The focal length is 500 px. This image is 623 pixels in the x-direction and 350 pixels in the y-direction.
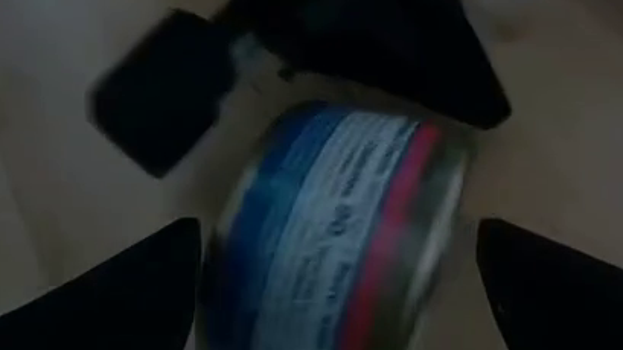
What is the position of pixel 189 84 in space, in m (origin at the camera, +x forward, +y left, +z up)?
(0.135, 0.034, 0.025)

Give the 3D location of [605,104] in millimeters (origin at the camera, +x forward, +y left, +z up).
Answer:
(200, -118, 29)

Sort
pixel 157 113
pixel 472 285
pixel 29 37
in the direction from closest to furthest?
pixel 157 113, pixel 472 285, pixel 29 37

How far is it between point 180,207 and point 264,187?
9.3 cm

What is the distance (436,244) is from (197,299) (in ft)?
0.164

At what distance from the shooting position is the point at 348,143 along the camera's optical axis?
10.6 cm

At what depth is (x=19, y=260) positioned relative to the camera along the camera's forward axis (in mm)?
180

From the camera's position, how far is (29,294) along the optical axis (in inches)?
6.84

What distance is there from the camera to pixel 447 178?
0.098 metres

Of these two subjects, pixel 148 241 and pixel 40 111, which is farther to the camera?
pixel 40 111

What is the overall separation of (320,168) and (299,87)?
0.115 metres

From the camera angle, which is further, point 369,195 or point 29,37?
point 29,37

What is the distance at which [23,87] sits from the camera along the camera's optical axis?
8.64 inches

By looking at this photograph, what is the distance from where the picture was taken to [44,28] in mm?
237

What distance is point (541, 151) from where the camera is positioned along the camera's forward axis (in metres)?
0.191

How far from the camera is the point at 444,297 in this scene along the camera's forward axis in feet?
0.548

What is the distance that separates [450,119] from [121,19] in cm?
16.4
